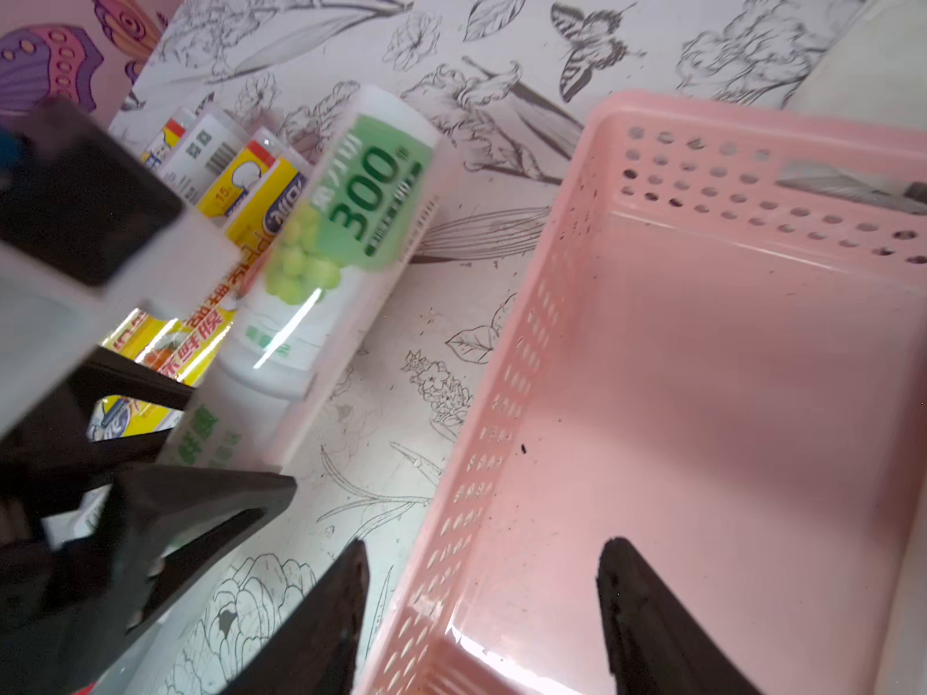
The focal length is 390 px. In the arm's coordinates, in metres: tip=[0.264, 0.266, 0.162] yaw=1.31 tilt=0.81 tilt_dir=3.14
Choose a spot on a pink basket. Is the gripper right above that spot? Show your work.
Pink basket: pixel (706, 403)
Where the gripper would land: (551, 513)
Offset right in the picture ≈ 0.090 m
Offset up in the picture ≈ 0.057 m
Picture right, in the arm's axes = (cos(yaw), sin(yaw)) = (cos(1.31), sin(1.31)) = (0.258, 0.966)
Picture up, in the arm's axes = (-sin(yaw), cos(yaw)) = (-0.966, 0.258)
Move = offset right * picture right + offset up * picture up = 0.090 * (0.258, 0.966) + 0.057 * (-0.966, 0.258) = (-0.032, 0.102) m
New position = tip + move = (0.264, 0.266) + (-0.032, 0.102) = (0.232, 0.368) m
Distance to move = sqrt((-0.032)^2 + 0.102^2) = 0.107 m
Lined up (within 0.02 m)? 0.107 >= 0.02, so no
